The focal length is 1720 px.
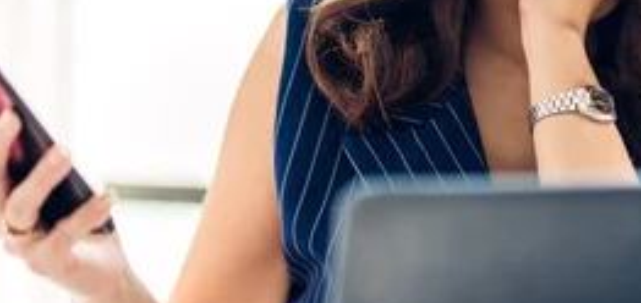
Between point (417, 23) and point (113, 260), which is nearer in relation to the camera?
point (113, 260)

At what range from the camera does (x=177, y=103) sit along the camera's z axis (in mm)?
2963

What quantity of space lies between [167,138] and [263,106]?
1.48 metres

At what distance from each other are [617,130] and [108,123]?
164 centimetres

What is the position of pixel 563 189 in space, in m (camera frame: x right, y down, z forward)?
(0.09, 0.01, 0.66)

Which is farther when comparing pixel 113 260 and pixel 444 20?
pixel 444 20

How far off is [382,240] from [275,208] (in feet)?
2.80

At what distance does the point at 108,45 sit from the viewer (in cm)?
292

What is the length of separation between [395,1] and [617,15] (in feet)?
0.68

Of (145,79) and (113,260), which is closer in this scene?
(113,260)

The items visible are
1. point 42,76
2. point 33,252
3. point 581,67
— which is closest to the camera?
point 33,252

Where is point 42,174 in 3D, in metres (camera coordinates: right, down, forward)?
(-0.17, 0.01, 1.04)

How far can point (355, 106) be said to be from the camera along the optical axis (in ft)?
4.86

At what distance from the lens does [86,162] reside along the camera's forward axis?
108 inches

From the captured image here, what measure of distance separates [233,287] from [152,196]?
149 cm

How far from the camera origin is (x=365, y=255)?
0.64 metres

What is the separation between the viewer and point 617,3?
1.55m

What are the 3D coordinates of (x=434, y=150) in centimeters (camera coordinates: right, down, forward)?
(10, 0, 149)

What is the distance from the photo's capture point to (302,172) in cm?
147

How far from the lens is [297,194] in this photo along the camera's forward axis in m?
1.47

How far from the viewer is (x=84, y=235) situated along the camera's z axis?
111 centimetres

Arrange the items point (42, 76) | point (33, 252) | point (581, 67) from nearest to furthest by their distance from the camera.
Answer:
point (33, 252) < point (581, 67) < point (42, 76)

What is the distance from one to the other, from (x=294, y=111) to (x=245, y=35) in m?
1.39
